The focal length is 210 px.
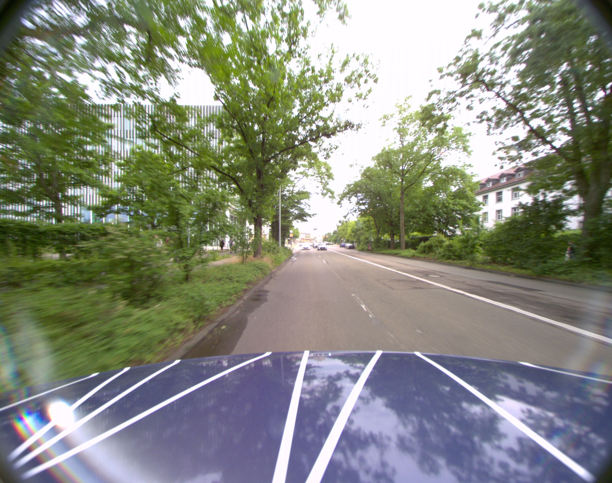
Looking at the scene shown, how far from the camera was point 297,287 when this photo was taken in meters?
7.98

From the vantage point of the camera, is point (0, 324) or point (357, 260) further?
point (357, 260)

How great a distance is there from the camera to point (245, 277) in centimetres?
782

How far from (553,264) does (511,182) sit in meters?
35.9

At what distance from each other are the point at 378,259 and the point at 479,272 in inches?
310

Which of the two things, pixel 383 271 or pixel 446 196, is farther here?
pixel 446 196

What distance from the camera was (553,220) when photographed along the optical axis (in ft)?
33.3

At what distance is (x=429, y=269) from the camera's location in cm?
1202

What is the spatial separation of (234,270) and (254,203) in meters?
4.53

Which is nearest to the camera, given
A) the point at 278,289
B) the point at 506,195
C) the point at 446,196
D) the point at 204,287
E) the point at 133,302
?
the point at 133,302

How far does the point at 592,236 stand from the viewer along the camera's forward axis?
28.7 feet

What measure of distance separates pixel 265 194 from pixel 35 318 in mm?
10339

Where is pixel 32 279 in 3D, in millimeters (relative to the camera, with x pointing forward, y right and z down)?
(5524, -7050, 913)

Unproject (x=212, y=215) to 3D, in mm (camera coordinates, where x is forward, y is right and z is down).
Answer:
(6385, -2810, -829)

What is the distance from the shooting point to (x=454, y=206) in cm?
3084

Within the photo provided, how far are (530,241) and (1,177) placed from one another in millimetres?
17083

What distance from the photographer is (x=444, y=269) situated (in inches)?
486

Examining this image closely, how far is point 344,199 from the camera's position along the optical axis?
1527 inches

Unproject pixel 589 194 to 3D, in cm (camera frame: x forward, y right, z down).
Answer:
(912, 1196, -211)

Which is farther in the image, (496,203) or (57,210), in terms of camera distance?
(496,203)

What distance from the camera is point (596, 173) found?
895cm

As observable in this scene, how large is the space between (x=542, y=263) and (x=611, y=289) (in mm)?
3333

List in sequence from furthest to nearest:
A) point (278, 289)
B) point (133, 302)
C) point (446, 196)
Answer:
point (446, 196) > point (278, 289) > point (133, 302)
